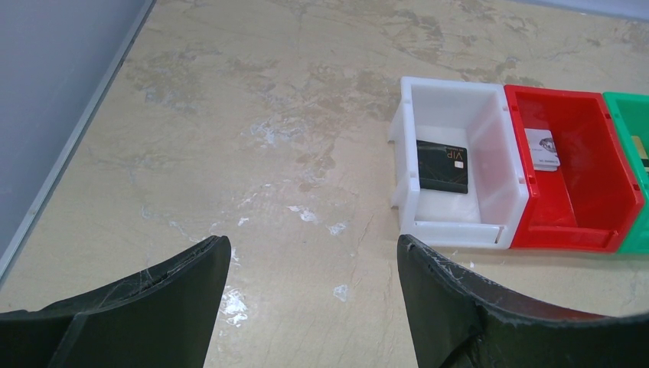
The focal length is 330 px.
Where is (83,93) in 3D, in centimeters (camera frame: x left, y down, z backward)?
(32.9, -12.6, -43.5)

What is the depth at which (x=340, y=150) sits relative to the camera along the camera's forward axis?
416 mm

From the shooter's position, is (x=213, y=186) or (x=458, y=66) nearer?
(x=213, y=186)

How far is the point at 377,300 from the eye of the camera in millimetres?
346

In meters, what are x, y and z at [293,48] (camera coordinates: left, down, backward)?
(0.053, -0.202, -0.480)

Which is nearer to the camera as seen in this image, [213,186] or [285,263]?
[285,263]

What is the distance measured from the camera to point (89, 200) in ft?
1.202

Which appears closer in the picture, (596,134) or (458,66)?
(596,134)

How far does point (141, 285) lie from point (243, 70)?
0.423 metres

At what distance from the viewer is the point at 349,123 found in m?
0.433

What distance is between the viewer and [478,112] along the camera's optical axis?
0.402 m

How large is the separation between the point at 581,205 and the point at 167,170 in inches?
19.36

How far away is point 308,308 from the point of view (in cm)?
33.7

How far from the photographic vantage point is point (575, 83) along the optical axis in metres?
0.493

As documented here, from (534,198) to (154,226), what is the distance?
395 mm

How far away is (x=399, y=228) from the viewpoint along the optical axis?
0.347m

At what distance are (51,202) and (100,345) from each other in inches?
15.76
